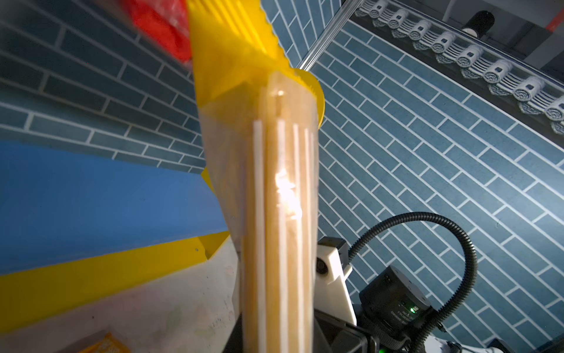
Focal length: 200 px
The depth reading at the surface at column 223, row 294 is twenty-one inches.
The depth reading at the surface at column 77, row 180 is thirteen inches.
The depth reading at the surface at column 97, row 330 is thirteen inches.
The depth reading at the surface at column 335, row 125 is twenty-eight inches.
